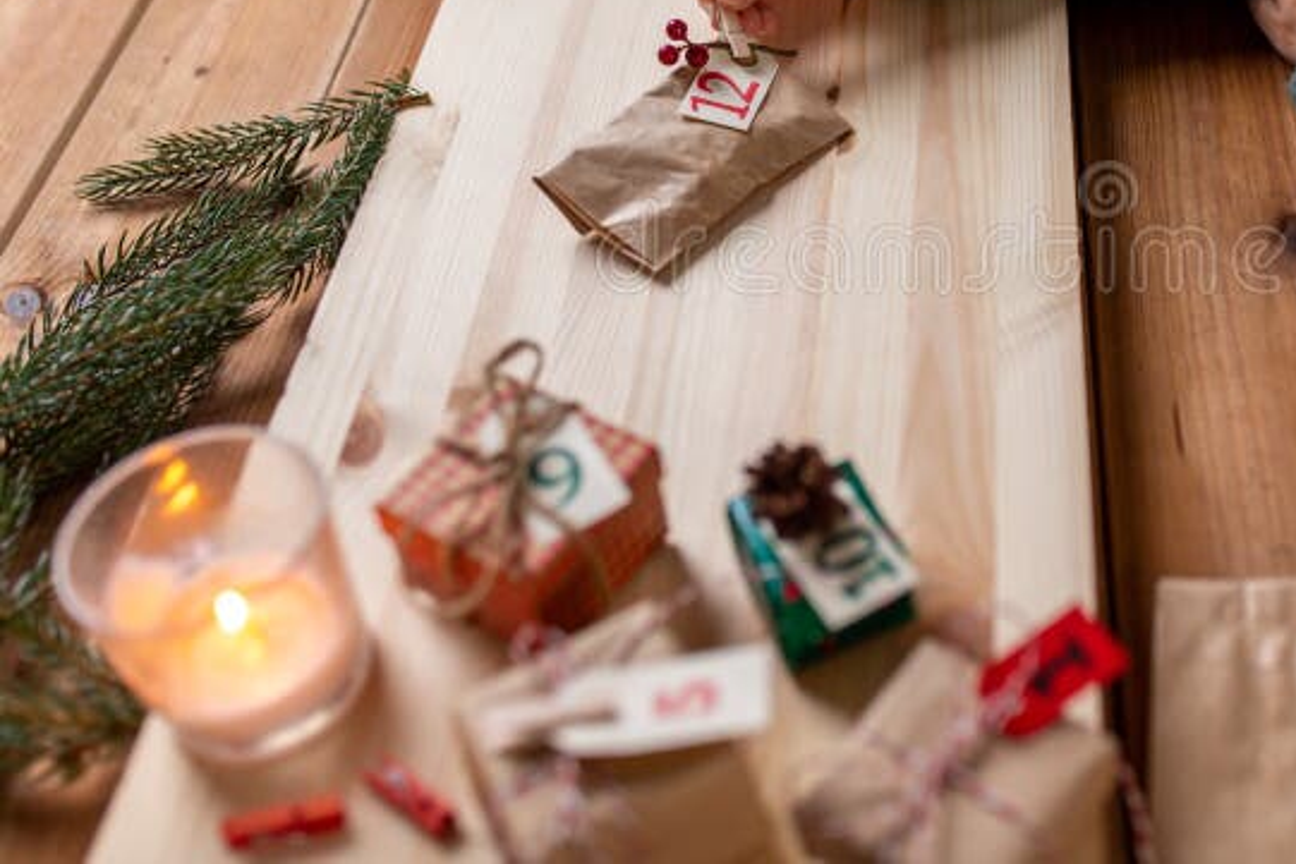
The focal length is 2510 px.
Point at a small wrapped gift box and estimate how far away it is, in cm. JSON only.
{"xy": [528, 510], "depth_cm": 86.2}
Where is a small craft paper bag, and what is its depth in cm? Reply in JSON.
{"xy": [683, 168], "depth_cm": 104.9}
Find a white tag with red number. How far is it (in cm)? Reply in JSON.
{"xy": [645, 707], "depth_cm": 79.5}
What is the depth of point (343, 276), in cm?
102.8
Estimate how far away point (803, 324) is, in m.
0.995
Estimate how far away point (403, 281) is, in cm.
102.0
